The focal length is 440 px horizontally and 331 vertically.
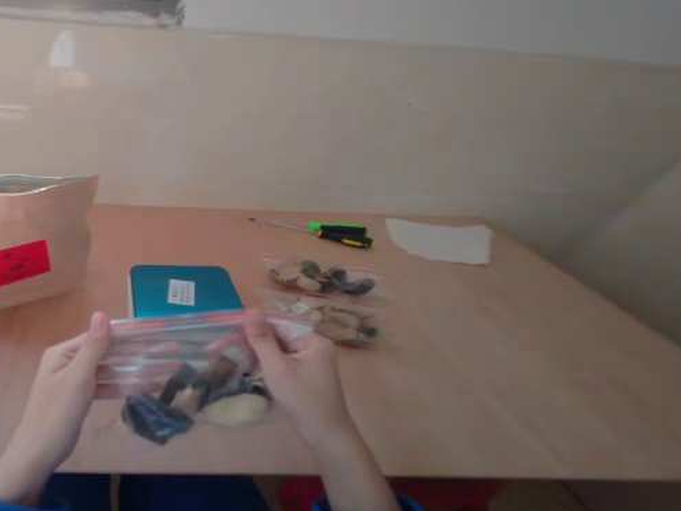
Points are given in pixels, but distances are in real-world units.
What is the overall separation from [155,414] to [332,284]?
1.248 feet

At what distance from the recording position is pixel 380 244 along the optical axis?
2.649ft

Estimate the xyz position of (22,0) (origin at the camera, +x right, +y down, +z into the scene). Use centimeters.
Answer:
(-36.3, -42.8, 41.1)

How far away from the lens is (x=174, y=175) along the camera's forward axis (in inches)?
29.22

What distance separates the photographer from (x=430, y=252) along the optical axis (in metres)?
0.827

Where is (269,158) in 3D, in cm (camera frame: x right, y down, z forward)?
(-11.1, -22.7, 80.6)

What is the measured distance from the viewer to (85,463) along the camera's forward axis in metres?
0.342

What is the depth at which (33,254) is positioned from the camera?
0.366 metres

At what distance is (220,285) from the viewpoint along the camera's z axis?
21.82 inches

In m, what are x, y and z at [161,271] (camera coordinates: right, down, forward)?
(-0.209, 0.033, 0.537)

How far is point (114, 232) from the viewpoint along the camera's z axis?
639 mm

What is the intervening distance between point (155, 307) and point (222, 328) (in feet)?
0.592

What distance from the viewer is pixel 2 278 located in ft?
1.200

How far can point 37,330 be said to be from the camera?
0.427 metres
